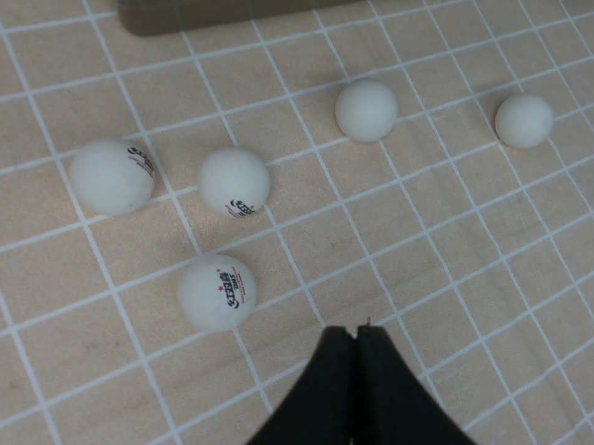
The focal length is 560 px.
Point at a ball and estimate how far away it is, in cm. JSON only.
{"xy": [112, 170], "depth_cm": 27.5}
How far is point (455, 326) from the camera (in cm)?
36.6
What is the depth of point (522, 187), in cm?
42.5
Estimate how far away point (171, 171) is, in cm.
32.6
